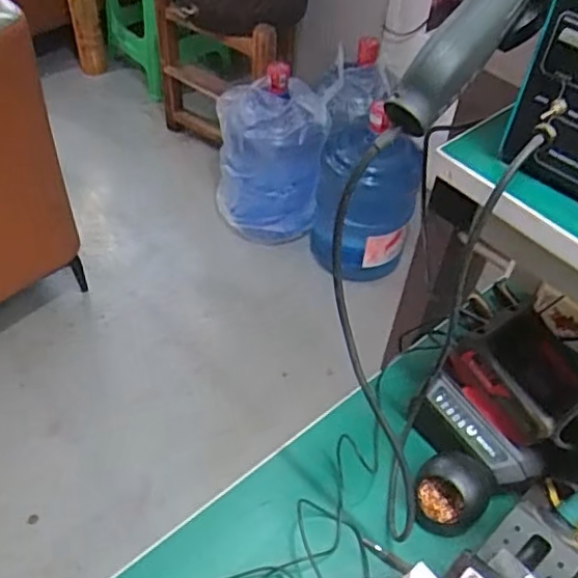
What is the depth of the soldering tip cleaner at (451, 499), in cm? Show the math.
Opposite edges: (455, 450), (455, 536)
Physical span ≈ 8.2 cm
Span in the image = 536 - 450 = 86 px
Focal length ≈ 650 px
Distance from the camera = focal length * physical span / span in the image = 650 * 8.2 / 86 = 62.0 cm
